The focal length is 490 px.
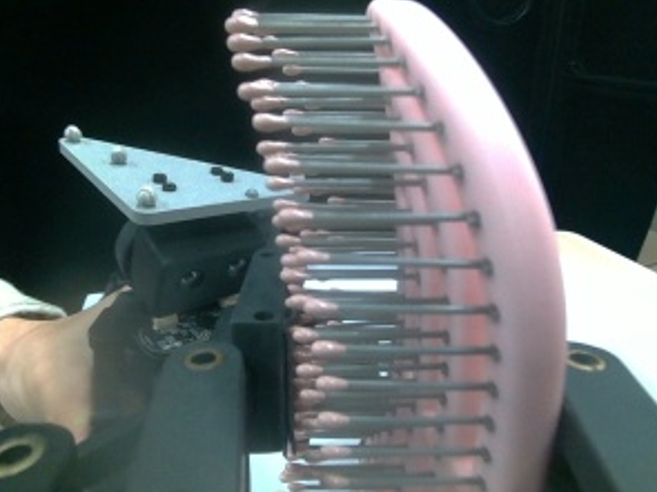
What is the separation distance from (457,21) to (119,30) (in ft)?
3.00

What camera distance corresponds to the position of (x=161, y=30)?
107.6cm

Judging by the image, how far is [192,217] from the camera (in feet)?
0.54

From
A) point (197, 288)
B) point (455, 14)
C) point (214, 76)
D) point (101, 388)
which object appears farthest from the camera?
point (455, 14)

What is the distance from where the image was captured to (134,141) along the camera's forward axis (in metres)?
1.12

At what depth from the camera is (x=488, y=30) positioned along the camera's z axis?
1.43 metres

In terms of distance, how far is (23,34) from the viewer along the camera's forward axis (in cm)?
95.8

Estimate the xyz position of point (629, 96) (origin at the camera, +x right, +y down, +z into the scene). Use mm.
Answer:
(731, -363, 1185)

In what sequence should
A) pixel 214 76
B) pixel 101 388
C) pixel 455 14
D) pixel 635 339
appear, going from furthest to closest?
pixel 455 14 → pixel 214 76 → pixel 635 339 → pixel 101 388

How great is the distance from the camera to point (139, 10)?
3.429ft

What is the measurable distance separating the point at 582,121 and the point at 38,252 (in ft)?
4.64

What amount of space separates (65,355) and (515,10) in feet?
5.22

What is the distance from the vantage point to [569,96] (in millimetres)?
1343

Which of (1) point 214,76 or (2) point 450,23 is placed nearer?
(1) point 214,76

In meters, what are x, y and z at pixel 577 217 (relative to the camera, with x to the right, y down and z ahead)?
(0.715, -0.083, 1.397)

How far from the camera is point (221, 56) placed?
115.1 centimetres

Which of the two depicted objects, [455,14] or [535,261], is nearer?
[535,261]

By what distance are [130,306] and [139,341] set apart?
0.55 inches

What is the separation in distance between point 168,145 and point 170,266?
108.0cm

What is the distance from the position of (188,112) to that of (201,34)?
0.589 ft

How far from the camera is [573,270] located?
1.644 feet

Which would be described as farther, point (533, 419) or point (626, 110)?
point (626, 110)

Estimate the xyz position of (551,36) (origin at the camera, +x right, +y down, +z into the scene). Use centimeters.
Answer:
(60.4, -56.9, 132.2)
